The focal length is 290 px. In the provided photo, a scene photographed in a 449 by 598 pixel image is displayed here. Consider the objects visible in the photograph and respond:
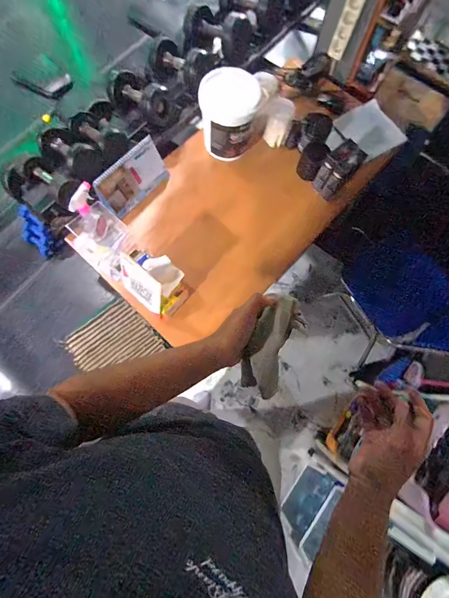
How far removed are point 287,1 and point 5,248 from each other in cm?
221.5

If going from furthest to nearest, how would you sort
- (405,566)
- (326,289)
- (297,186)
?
(326,289), (297,186), (405,566)

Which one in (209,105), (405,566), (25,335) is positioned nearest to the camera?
(405,566)

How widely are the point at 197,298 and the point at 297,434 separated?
1115mm

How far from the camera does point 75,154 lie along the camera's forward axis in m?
0.908

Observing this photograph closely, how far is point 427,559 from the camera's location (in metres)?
0.675

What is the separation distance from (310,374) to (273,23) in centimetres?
180.7

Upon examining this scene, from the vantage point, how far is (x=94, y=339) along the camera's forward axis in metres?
1.708

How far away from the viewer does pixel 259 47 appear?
1.266 metres

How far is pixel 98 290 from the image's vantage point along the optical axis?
2.091 meters

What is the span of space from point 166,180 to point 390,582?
136.5 centimetres

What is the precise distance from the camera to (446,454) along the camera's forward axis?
0.838m

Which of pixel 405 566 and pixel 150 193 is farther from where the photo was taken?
pixel 150 193

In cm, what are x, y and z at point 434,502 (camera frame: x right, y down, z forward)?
(58.4, 56.5, 80.1)

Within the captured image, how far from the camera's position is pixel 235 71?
966 millimetres

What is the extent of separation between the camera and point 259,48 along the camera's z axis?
1.262m

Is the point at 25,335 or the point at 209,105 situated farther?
the point at 25,335

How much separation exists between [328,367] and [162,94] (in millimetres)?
1574

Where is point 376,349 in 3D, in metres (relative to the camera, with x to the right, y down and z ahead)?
(0.851, 0.283, 1.613)

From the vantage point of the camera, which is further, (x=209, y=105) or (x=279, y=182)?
(x=279, y=182)

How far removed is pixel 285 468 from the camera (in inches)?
60.95

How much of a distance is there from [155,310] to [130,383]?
429 mm

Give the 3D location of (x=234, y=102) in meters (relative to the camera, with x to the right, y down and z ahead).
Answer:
(0.034, -0.673, 0.984)
